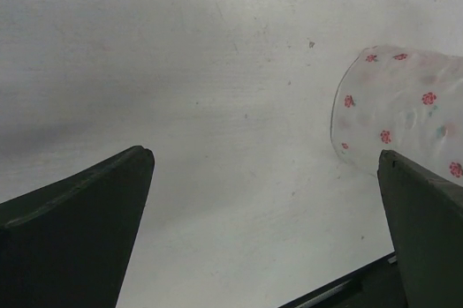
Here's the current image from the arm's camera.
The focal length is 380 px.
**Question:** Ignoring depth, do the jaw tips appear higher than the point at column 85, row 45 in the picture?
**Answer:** no

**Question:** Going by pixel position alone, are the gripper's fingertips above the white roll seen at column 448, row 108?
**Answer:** no

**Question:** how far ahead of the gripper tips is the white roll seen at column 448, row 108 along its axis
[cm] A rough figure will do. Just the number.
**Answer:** 7

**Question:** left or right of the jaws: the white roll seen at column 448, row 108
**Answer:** right

